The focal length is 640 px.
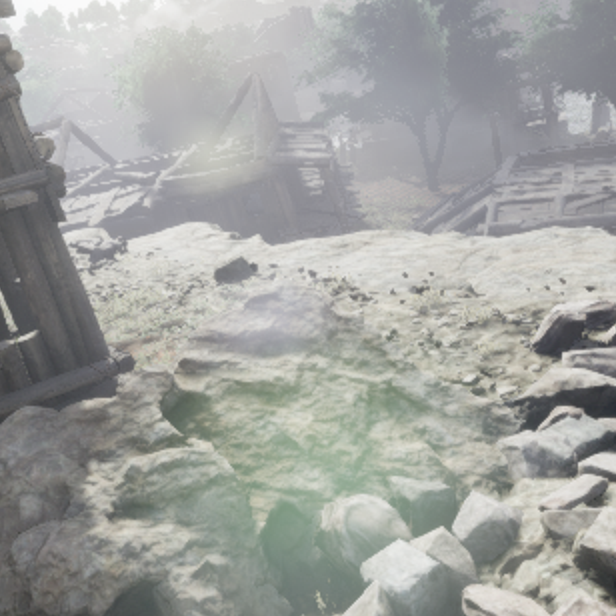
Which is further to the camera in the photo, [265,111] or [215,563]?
[265,111]

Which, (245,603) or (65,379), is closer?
(245,603)

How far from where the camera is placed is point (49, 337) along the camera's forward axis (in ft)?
24.4

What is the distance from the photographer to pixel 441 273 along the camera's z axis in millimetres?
10094

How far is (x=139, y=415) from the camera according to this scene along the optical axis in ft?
18.8

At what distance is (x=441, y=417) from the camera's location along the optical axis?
5586mm

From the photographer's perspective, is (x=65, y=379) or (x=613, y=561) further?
(x=65, y=379)

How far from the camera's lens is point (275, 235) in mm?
25694

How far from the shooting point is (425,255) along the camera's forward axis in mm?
10701

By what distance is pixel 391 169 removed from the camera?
44.1 m

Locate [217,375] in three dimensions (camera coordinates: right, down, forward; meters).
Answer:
(-0.87, 0.58, 6.00)

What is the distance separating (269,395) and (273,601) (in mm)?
1647

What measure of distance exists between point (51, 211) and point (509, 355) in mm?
5394

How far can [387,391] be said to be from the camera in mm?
5732

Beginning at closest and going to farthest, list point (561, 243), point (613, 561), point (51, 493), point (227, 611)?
point (613, 561) → point (227, 611) → point (51, 493) → point (561, 243)

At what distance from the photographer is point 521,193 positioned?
81.3 feet

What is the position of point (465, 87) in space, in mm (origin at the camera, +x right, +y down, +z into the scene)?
(8877, -12878, 36534)

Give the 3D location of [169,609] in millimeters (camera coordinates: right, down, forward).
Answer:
(-991, 2037, 4657)

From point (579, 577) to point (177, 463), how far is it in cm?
282

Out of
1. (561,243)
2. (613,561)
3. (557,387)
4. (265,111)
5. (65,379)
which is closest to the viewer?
(613,561)

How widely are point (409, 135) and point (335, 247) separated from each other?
113 feet

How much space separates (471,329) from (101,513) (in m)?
4.75

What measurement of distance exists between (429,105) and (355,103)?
4066 millimetres
